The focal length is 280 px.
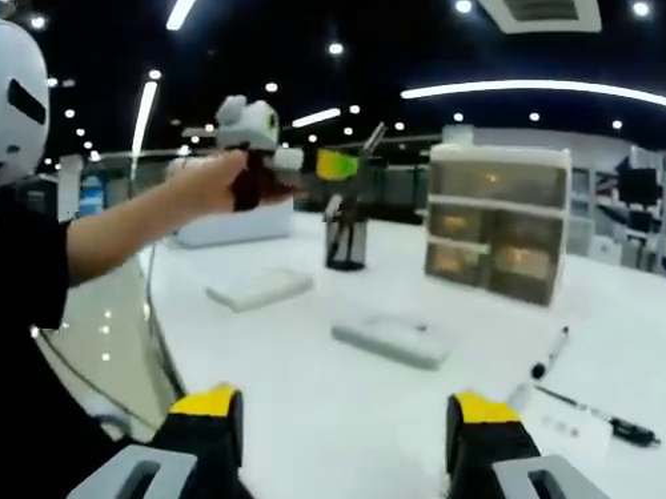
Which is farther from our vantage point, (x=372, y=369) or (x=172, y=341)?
(x=172, y=341)

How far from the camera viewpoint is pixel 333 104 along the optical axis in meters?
4.650

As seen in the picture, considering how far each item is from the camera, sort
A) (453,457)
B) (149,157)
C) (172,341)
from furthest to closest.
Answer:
(149,157) > (172,341) > (453,457)

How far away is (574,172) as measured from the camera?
10.849 ft

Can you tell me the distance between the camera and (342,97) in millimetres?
4409

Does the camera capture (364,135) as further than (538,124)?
Yes

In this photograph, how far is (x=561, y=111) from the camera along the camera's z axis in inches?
122.59

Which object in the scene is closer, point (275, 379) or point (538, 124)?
point (275, 379)

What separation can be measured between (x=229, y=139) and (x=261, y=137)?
0.042 meters

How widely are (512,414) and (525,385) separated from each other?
12.5 cm

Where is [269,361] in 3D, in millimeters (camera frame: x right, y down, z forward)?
(-56, 97, 230)

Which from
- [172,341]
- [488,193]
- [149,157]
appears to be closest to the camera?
[172,341]

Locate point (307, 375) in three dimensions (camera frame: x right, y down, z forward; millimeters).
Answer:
(-22, 102, 212)

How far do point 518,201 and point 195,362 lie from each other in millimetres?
434

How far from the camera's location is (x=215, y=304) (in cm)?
35.1

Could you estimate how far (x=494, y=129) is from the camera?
4464 millimetres

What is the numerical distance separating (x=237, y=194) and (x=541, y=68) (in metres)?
3.962

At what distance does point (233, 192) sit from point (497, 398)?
360 millimetres

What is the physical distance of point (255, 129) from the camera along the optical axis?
0.324 meters

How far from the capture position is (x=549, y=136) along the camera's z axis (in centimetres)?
364.5

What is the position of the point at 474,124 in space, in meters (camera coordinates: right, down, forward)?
(2.677, -2.456, 4.565)

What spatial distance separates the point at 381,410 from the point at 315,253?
0.519m

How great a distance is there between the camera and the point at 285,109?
4862 millimetres
